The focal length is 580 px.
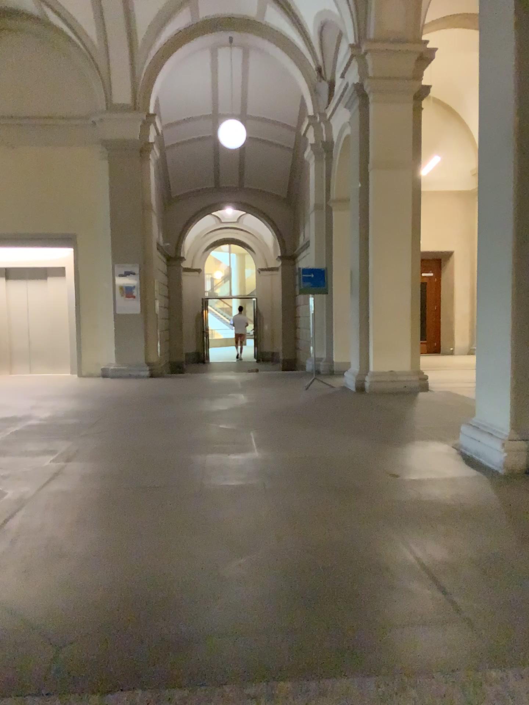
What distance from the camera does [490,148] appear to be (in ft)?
13.5

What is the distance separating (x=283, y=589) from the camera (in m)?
2.31

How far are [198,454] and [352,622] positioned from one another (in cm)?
260

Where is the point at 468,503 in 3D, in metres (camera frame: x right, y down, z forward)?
(1.14, 0.87, 3.30)

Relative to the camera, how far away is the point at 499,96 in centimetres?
401

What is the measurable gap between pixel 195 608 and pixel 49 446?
300 centimetres

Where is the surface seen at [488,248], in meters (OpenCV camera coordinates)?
(1.59, -0.73, 4.18)

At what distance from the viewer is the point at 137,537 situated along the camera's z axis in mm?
2875

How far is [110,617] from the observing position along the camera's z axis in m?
2.12

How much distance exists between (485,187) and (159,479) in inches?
121

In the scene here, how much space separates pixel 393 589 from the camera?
2293 millimetres

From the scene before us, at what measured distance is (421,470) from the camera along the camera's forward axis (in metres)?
3.98

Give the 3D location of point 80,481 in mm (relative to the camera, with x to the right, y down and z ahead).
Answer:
(-1211, 858, 3809)

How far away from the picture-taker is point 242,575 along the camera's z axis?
2.43 metres

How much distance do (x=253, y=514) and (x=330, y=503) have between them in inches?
18.4

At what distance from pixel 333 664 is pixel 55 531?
1.72m

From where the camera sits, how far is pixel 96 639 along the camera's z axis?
1979 millimetres

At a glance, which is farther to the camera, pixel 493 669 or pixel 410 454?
pixel 410 454

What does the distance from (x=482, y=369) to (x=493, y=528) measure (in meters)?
1.71
